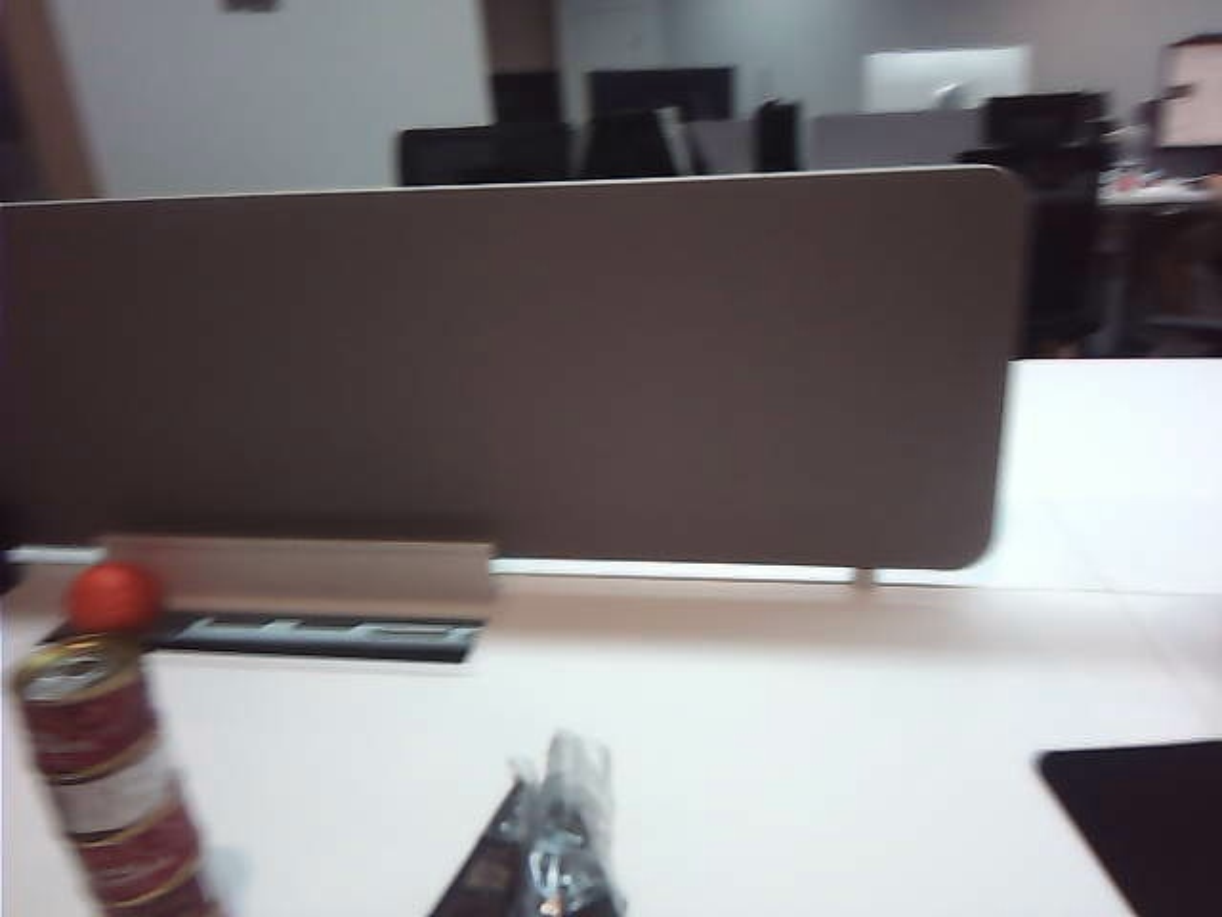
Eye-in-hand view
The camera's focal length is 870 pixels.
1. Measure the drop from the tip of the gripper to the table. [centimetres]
32.3 centimeters.
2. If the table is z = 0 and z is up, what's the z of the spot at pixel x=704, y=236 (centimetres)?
30.6 centimeters.
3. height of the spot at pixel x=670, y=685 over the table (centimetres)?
0.0 centimeters.
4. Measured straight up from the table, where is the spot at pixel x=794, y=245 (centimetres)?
29.7 centimeters.
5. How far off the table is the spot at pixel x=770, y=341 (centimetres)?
22.5 centimeters.
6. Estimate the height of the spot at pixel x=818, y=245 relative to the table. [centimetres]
29.7 centimeters.
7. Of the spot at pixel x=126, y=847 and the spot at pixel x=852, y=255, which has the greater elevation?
The spot at pixel x=852, y=255.
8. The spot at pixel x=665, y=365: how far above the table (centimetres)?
20.6 centimeters.
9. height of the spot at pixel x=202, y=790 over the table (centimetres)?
0.0 centimeters.
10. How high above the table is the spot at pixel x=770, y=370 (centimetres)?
20.2 centimeters.
